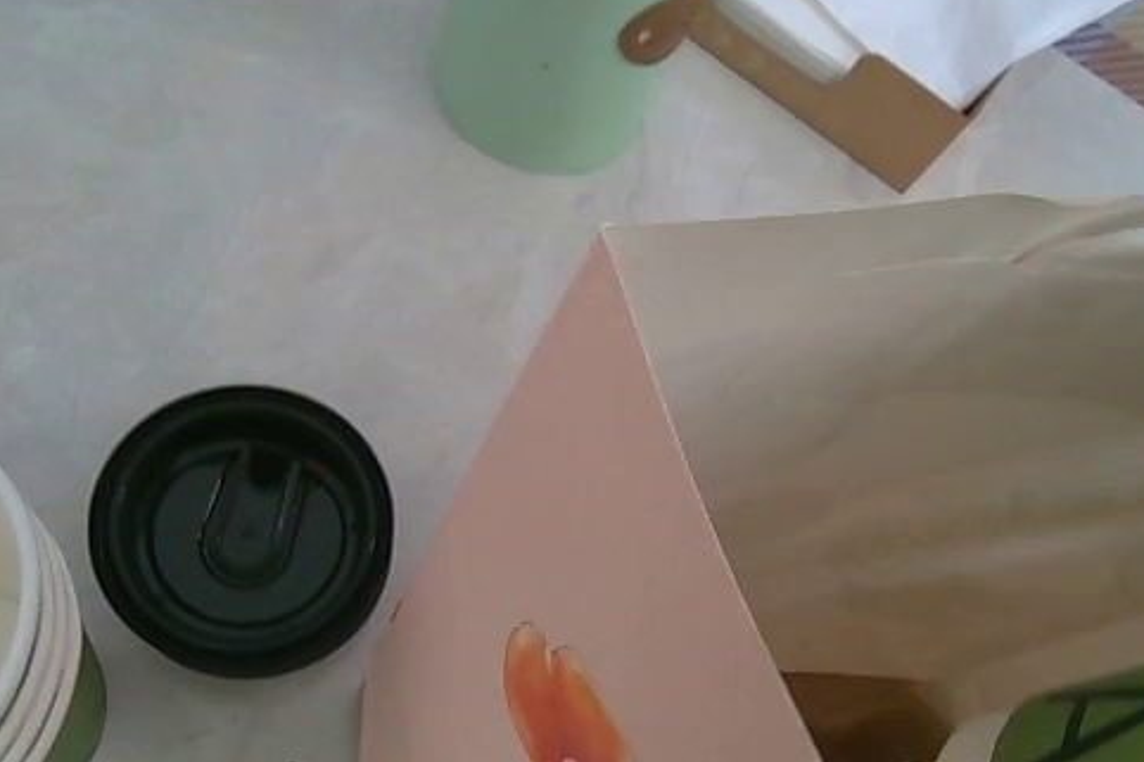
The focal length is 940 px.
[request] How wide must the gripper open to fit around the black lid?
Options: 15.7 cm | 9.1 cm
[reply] 9.1 cm
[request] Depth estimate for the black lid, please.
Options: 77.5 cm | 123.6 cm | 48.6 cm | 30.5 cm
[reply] 30.5 cm
